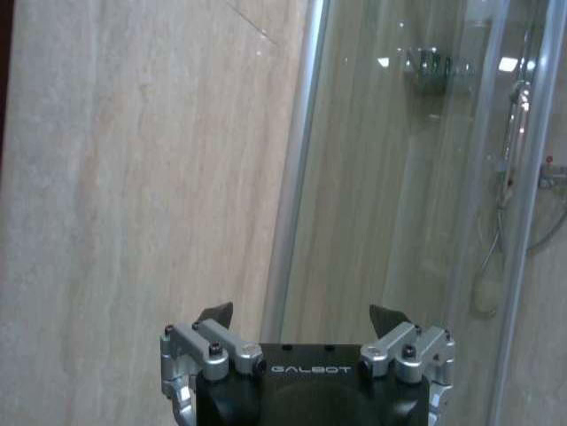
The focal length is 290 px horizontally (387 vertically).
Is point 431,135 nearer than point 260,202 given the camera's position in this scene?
Yes

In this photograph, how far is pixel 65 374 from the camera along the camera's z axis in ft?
1.35

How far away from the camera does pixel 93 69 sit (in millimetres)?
383

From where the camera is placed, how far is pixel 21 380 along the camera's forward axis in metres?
0.38

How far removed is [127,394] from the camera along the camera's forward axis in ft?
1.59

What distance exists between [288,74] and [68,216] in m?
0.47

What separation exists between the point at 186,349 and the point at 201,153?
419 mm

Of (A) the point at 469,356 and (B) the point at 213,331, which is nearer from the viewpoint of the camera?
(B) the point at 213,331

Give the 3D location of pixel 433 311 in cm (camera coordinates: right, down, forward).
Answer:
(25.3, 12.6, 50.8)

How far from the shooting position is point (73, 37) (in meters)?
0.36

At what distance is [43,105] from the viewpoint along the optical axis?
1.151 ft

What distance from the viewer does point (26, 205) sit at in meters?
0.35

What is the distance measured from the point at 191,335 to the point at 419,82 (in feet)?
1.83

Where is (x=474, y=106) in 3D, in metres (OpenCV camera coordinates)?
(0.315, -0.139, 0.493)

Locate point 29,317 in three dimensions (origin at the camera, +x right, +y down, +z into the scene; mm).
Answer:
(-336, 98, 371)

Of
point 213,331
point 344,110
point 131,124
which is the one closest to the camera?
point 213,331

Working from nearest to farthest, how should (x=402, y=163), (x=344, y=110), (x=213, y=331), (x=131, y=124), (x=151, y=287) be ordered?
1. (x=213, y=331)
2. (x=131, y=124)
3. (x=151, y=287)
4. (x=402, y=163)
5. (x=344, y=110)

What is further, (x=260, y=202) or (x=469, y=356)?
(x=260, y=202)

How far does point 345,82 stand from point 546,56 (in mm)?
339

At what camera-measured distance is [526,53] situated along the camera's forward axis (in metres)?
0.47

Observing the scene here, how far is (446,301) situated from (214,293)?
1.422 feet

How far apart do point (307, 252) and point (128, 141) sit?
400mm

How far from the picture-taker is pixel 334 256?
0.63m
